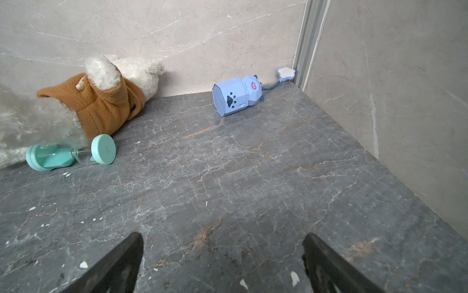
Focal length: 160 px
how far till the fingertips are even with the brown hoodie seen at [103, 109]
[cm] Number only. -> 19.9
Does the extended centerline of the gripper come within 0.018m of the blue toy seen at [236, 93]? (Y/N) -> N
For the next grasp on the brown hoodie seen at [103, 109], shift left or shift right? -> left
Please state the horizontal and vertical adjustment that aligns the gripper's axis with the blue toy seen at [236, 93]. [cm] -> right: 2.7 / up: 3.3
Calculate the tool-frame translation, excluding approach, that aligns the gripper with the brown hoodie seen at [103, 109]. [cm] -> left: 19.0 / up: 2.0
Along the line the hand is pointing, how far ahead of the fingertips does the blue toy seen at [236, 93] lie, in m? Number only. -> 0.257
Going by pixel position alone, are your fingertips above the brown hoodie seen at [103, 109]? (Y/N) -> N
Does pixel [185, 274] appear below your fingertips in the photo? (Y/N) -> Y
